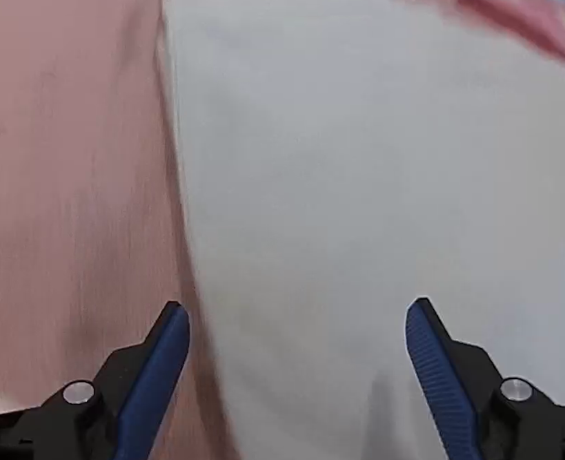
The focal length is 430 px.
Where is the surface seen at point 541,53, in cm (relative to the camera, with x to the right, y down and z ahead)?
(28.3, -18.9, 37.2)

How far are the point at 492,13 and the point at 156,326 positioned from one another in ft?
1.98

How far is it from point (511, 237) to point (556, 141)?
135 mm

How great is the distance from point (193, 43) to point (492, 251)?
0.600 feet

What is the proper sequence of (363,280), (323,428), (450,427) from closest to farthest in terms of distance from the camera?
1. (450,427)
2. (323,428)
3. (363,280)

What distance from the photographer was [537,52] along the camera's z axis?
36.8 cm

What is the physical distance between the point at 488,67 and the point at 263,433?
12.49 inches

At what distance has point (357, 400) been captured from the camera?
0.14m

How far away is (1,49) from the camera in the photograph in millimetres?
177

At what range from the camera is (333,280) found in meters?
0.16

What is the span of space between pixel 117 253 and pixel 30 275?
33 millimetres

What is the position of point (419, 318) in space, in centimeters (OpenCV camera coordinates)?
(3.7, 2.5, 11.1)

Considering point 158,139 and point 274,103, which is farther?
point 274,103

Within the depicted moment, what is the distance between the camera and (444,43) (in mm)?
298

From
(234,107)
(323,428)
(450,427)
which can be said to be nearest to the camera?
(450,427)

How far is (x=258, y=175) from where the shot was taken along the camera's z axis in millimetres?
172

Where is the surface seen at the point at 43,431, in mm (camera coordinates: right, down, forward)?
(-45, 39, 65)

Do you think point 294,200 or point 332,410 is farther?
point 294,200

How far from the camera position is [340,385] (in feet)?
0.45

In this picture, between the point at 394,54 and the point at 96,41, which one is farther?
the point at 394,54

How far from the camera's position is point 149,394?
86 millimetres

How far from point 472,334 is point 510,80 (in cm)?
24.4

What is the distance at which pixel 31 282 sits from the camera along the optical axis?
0.415 feet
